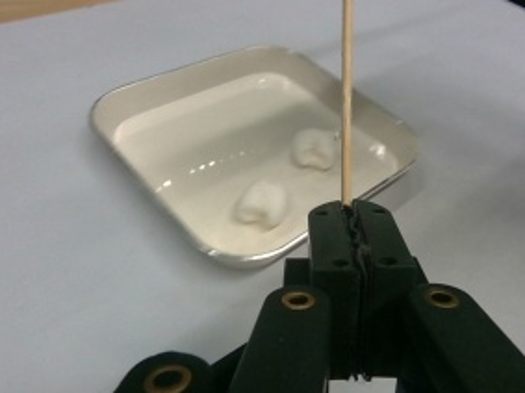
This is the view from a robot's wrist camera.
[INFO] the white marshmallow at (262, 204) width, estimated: 2.5 cm
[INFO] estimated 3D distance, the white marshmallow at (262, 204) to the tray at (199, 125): 7.9 cm
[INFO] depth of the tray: 25.3 cm
